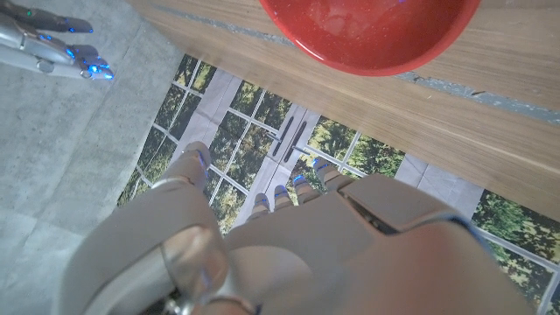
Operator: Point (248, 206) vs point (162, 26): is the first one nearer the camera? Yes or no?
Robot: yes
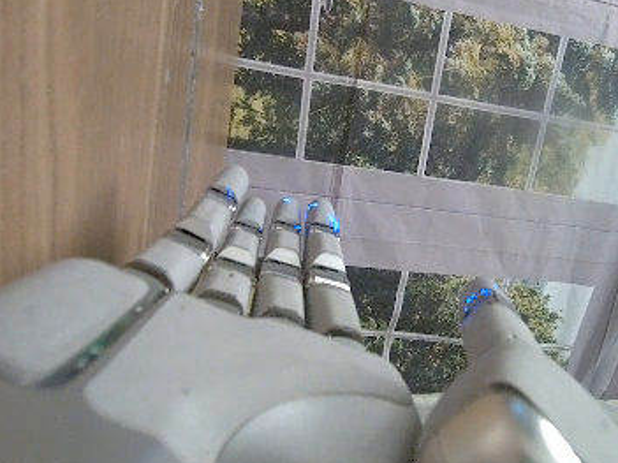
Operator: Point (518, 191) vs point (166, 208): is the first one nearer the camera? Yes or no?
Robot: no
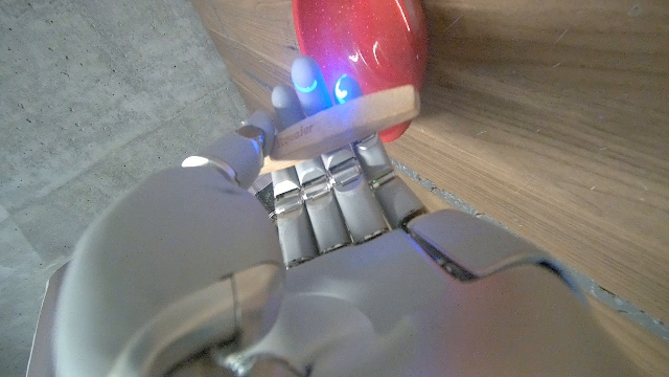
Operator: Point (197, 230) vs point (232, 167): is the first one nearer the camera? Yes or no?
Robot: yes
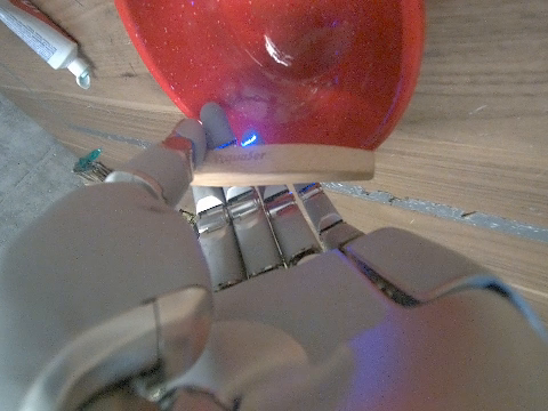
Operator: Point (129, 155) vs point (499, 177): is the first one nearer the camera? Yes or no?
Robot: no
